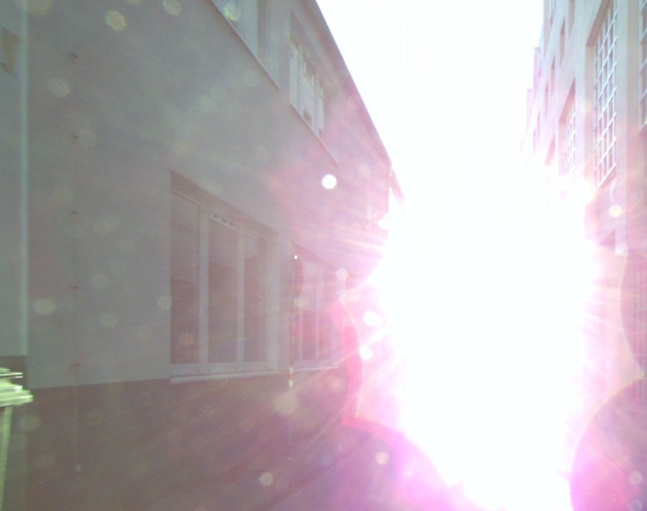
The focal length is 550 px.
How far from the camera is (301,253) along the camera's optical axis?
966 centimetres

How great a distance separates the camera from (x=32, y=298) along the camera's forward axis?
4506 millimetres

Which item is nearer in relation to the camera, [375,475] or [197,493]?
[197,493]

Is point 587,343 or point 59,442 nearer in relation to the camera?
point 59,442

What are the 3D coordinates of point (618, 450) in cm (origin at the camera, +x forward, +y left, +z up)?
(763, -465, -303)

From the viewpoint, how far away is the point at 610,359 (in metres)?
14.4

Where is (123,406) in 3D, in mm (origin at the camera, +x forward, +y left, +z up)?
(5198, 1604, -1305)

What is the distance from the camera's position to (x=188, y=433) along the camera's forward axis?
6.13 meters

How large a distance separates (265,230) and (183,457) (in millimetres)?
3360

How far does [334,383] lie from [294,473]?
3.88 meters

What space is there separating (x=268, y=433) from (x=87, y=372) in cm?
362

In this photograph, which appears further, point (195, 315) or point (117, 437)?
point (195, 315)

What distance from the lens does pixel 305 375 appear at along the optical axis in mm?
9993

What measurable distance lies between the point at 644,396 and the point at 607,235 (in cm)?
431

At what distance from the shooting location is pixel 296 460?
8247 millimetres

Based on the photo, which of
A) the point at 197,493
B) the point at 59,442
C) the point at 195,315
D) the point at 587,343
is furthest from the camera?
the point at 587,343

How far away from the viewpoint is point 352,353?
16.4 metres

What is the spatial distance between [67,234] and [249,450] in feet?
12.2

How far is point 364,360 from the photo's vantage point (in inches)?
650

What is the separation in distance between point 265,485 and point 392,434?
5.18 m

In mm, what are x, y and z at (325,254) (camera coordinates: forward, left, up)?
(10966, -143, -7)

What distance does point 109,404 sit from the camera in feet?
16.6

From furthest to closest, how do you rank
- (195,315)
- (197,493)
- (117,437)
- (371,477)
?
(371,477) > (195,315) > (197,493) > (117,437)
